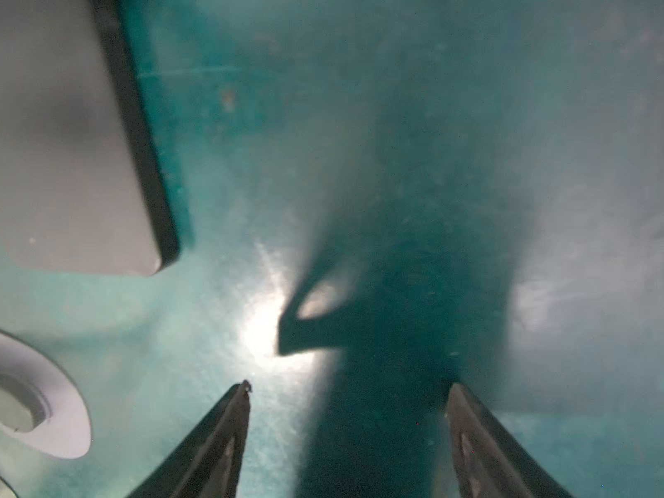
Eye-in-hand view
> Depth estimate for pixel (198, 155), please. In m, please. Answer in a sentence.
Pixel (198, 155) has a depth from the camera of 0.087 m.
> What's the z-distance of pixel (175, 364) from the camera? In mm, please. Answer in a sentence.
The distance between the lens and pixel (175, 364) is 125 mm.
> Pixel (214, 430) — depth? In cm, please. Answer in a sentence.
The range from the camera to pixel (214, 430) is 7.3 cm.
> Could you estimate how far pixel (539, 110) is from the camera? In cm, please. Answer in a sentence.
Seen from the camera, pixel (539, 110) lies at a depth of 6.1 cm.
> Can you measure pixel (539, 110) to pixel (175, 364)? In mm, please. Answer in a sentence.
Going straight from pixel (539, 110) to pixel (175, 364) covers 151 mm.
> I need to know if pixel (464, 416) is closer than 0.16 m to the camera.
Yep
